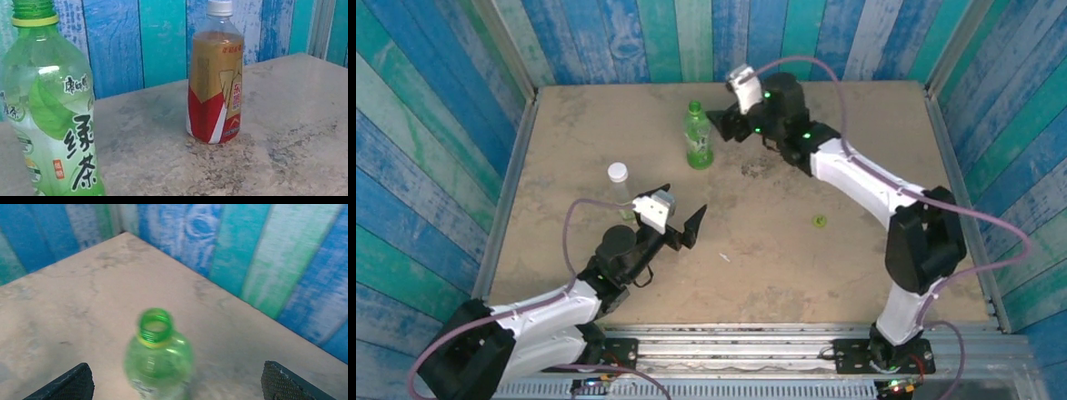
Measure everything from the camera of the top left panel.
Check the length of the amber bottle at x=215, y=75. 17.0 cm, roughly.
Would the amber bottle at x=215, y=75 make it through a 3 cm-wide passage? no
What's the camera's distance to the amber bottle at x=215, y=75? It's 44.5 cm away.
